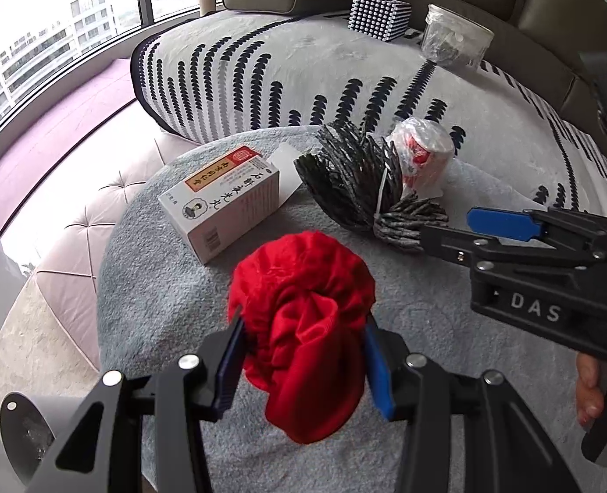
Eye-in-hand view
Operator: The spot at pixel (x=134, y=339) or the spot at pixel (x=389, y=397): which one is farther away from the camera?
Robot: The spot at pixel (x=134, y=339).
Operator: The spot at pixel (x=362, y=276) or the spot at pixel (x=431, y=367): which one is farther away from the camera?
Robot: The spot at pixel (x=362, y=276).
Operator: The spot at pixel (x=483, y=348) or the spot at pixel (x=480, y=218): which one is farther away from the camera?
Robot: The spot at pixel (x=483, y=348).
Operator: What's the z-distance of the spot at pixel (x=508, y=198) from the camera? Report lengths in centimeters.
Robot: 28.7cm, roughly.
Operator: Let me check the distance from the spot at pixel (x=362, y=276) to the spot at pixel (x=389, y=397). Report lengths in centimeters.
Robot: Straight line: 5.4cm.
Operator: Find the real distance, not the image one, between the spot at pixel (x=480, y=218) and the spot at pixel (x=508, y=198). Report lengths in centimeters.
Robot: The distance is about 20.5cm.
